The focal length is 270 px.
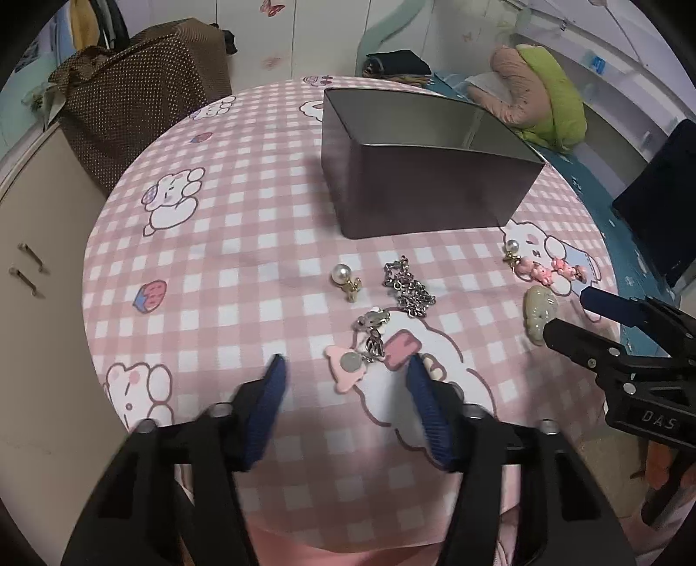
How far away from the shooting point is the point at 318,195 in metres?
0.19

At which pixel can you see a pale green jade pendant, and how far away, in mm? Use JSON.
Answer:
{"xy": [540, 311], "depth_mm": 154}

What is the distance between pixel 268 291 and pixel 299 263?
0.084 ft

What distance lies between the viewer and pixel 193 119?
260 millimetres

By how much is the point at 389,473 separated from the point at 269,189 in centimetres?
20.0

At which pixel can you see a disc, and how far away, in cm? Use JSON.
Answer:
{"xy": [351, 362], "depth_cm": 13.1}

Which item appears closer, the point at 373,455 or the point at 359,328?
the point at 373,455

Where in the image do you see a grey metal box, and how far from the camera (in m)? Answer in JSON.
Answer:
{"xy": [430, 186], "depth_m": 0.143}

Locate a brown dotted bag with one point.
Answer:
(144, 109)

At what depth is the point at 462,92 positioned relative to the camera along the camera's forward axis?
1200 millimetres

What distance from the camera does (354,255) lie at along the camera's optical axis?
0.538ft

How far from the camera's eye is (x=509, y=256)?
0.17 metres

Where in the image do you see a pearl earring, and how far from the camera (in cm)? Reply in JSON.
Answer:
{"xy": [345, 278], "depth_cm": 14.9}

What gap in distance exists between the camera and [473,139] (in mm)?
208

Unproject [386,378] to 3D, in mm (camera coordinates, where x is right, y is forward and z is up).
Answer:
(18, 128, -43)

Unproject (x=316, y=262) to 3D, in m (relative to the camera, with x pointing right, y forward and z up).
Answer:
(-0.020, 0.159, 0.017)

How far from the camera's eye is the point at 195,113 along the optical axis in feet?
0.89

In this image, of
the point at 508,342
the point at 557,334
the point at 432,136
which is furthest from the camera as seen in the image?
the point at 432,136

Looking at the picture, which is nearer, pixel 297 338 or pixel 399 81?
pixel 297 338

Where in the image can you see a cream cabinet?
(39,243)

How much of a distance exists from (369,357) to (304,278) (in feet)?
0.19

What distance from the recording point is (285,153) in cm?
21.6

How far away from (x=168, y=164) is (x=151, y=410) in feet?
0.76
